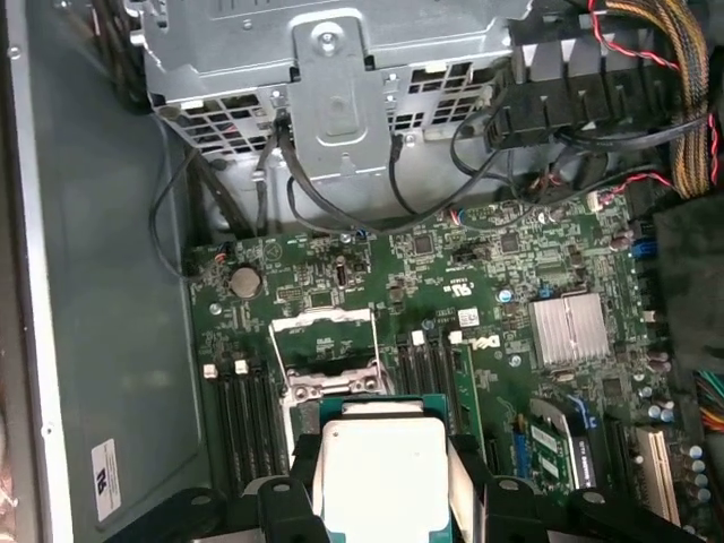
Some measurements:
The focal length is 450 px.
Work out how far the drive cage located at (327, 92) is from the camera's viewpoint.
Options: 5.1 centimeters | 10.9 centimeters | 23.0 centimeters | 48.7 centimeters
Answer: 23.0 centimeters
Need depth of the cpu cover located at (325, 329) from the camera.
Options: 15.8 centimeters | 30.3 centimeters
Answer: 30.3 centimeters
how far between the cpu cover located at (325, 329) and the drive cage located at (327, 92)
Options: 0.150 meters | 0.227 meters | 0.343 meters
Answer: 0.150 meters
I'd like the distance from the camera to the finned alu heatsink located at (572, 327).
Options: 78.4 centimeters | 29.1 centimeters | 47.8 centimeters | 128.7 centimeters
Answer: 29.1 centimeters
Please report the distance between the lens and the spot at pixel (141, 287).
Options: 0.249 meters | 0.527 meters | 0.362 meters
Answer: 0.249 meters
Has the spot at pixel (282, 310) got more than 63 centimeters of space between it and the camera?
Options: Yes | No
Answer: No
